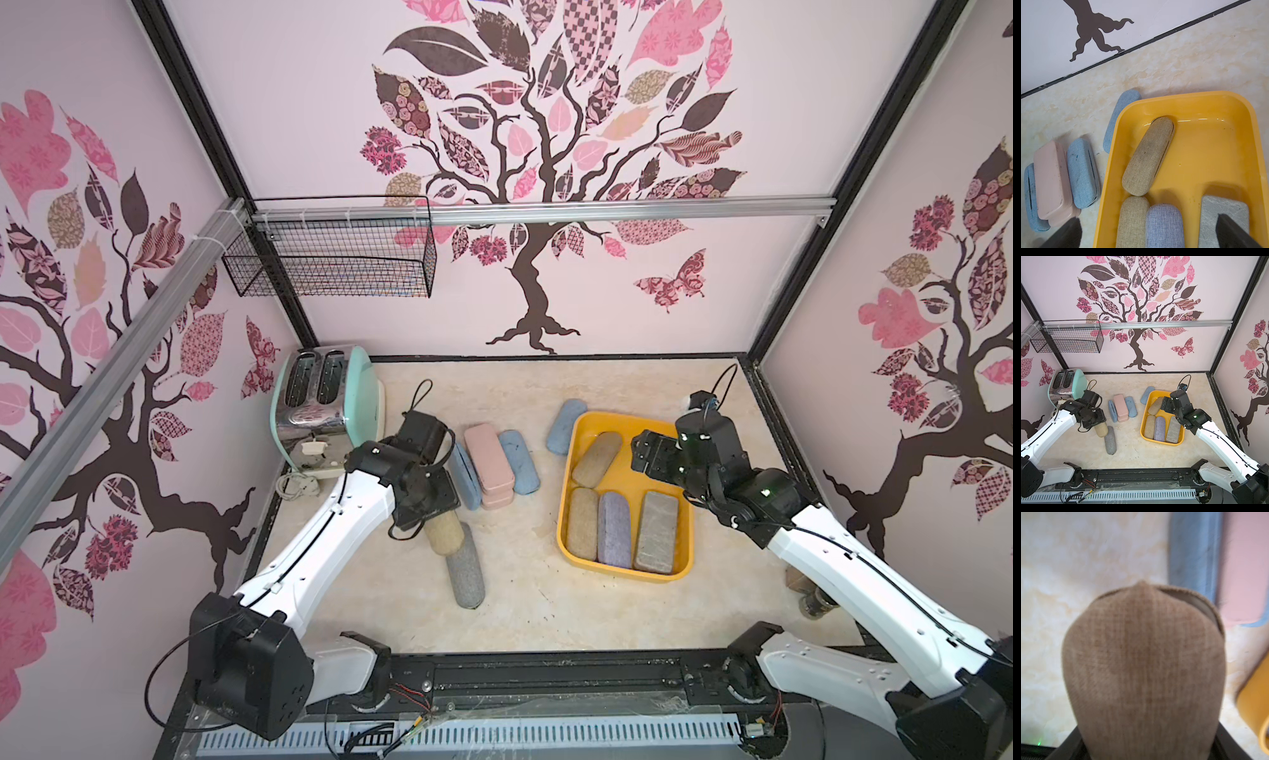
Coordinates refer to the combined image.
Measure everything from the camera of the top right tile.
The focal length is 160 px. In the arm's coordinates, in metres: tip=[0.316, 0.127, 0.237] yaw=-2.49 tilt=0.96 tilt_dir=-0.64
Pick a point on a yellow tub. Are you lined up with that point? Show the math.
Yellow tub: pixel (1209, 158)
Spot straight below the gripper: (1195, 221)
Gap right in the image ≈ 0.037 m
Gap up in the image ≈ 0.104 m
Image right, in the arm's axes = (cos(yaw), sin(yaw)) = (cos(-2.49), sin(-2.49)) = (-0.795, -0.606)
Image up, in the arm's axes = (-sin(yaw), cos(yaw)) = (0.606, -0.795)
Move = gap right × image right + gap up × image up = 0.037 × (-0.795, -0.606) + 0.104 × (0.606, -0.795) = (0.034, -0.105) m
Goal = tip + move = (0.316, 0.127) + (0.034, -0.105) = (0.350, 0.022) m
Length of the move = √(0.034² + (-0.105)²) = 0.110 m
Lined up (within 0.02 m)? 0.110 ≥ 0.02, so no
